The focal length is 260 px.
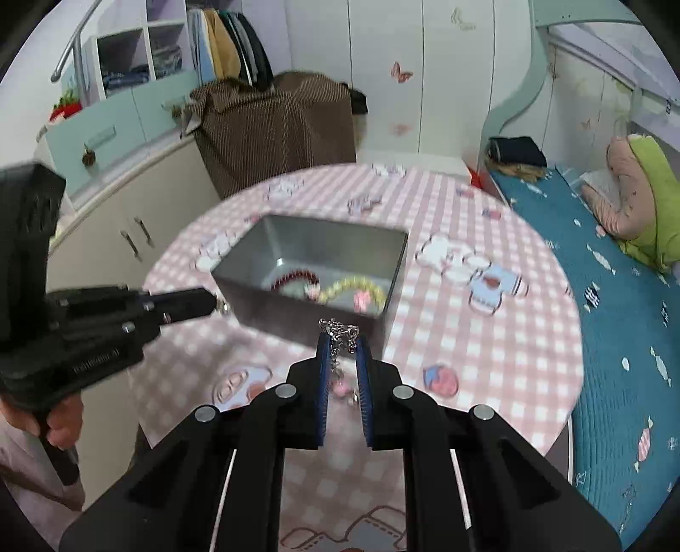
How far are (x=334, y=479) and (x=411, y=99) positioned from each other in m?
1.581

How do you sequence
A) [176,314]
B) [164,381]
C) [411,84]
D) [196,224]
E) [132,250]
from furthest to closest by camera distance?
[411,84], [132,250], [196,224], [164,381], [176,314]

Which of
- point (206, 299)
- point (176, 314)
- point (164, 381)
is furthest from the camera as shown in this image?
point (164, 381)

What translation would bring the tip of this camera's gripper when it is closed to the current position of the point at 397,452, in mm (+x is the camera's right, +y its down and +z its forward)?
(39, 85, 19)

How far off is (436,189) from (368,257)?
241 millimetres

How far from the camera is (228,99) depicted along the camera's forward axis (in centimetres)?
77.7

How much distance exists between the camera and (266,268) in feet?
0.903

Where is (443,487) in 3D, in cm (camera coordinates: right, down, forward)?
(2.3, 4.7, 4.1)

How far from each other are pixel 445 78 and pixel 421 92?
6.52 inches

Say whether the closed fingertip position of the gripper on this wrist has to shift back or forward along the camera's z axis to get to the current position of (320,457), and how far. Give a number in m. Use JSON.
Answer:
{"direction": "forward", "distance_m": 0.022}

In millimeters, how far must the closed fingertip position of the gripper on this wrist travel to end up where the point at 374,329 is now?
42

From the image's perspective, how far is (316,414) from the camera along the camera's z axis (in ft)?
0.231

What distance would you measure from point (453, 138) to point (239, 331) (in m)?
1.544

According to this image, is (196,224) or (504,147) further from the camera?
(504,147)

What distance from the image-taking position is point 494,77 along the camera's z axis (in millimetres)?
924

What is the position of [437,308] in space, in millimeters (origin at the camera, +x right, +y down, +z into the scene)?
(92, 30, 236)

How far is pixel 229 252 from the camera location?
0.214 metres

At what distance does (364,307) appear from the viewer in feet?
0.781

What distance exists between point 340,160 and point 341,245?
929mm

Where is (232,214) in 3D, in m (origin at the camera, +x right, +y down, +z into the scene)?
(-0.176, -0.101, 0.396)

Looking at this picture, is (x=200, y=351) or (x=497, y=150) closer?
(x=200, y=351)

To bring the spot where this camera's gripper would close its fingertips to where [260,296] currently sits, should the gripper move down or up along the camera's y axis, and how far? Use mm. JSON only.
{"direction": "up", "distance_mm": 22}

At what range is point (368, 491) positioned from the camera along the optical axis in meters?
0.130

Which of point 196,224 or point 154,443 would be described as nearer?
point 154,443

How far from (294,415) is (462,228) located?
324 mm

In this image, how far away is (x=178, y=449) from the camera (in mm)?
50

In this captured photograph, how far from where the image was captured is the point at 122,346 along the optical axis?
84 millimetres
